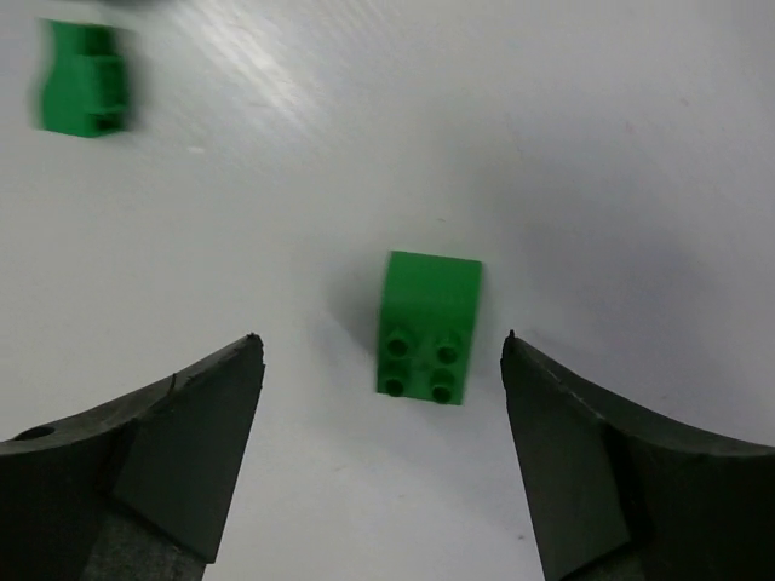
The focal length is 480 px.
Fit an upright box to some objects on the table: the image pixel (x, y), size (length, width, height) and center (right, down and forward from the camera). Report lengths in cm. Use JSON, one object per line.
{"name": "green toy block", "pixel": [84, 92], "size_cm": [3.2, 1.9, 1.5], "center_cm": [-9.1, -6.4, 14.6]}
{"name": "green toy block", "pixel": [428, 317], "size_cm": [4.5, 3.1, 2.2], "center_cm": [1.4, 1.3, 16.1]}

